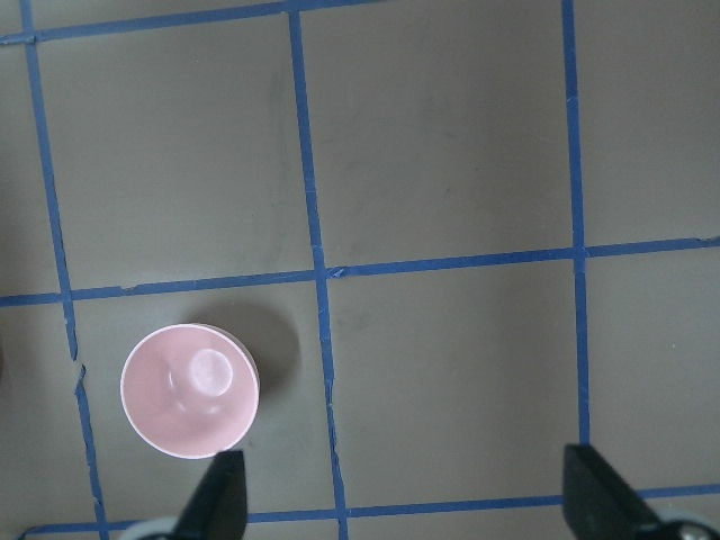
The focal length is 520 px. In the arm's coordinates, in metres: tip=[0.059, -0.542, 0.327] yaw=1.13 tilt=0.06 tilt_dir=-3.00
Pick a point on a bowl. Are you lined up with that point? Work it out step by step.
Bowl: at (188, 381)
Going straight down, the gripper lands at: (389, 314)
Gap right in the picture ≈ -0.193 m
Gap up in the picture ≈ -0.064 m
Picture right, in the arm's axes = (cos(yaw), sin(yaw)) = (cos(1.13), sin(1.13)) = (0.427, 0.904)
Picture up, in the arm's axes = (-sin(yaw), cos(yaw)) = (-0.904, 0.427)
Move = gap right · picture right + gap up · picture up = -0.193 · (0.427, 0.904) + (-0.064) · (-0.904, 0.427) = (-0.025, -0.202) m
Target = tip + move = (0.059, -0.542) + (-0.025, -0.202) = (0.034, -0.744) m
Length of the move = √((-0.025)² + (-0.202)²) = 0.204 m
Lined up (within 0.02 m)? 0.204 ≥ 0.02, so no
